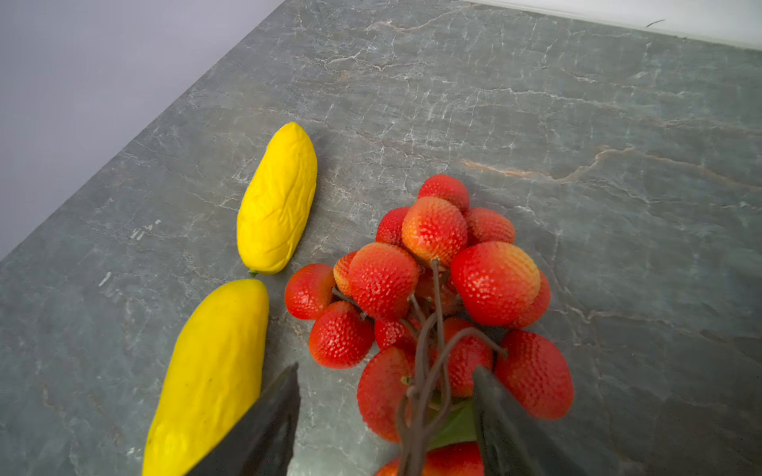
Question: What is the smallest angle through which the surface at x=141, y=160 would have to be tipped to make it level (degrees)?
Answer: 0 degrees

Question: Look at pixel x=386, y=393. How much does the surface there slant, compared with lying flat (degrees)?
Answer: 9 degrees

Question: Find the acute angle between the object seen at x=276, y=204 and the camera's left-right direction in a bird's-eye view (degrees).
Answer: 76 degrees

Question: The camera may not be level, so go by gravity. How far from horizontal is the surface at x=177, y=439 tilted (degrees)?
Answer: 22 degrees

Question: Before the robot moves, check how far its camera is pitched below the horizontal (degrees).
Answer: 62 degrees

